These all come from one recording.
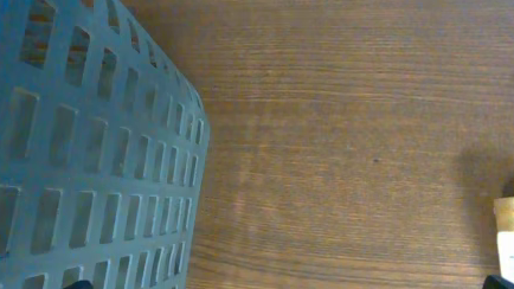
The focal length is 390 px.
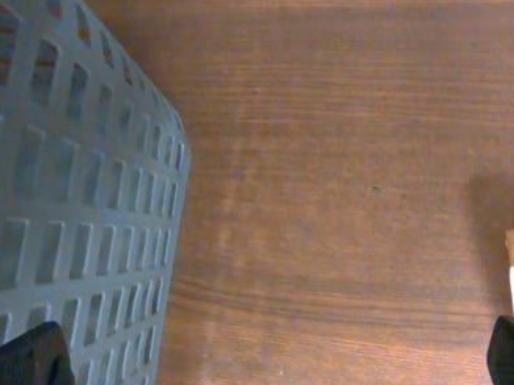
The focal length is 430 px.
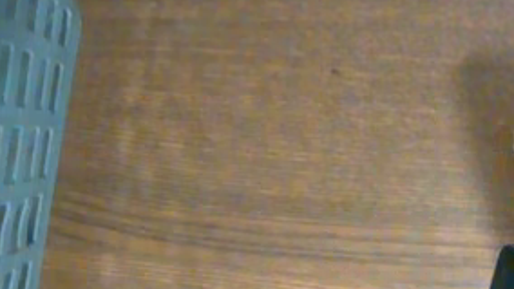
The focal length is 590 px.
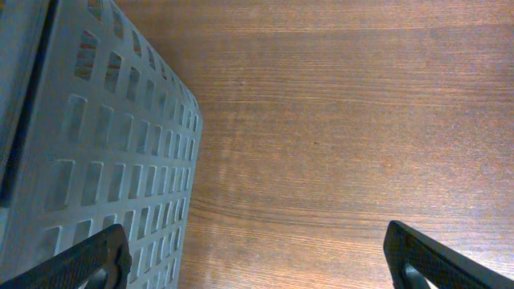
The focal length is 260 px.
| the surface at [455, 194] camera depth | 31.0 cm |
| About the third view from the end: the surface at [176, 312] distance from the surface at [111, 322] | 11.9 cm |
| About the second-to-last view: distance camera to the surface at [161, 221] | 36.1 cm |
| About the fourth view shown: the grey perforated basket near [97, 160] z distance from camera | 16.4 cm |
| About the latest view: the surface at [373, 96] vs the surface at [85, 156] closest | the surface at [85, 156] |
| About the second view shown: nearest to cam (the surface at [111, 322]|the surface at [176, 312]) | the surface at [111, 322] |
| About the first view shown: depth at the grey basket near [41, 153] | 16.5 cm |
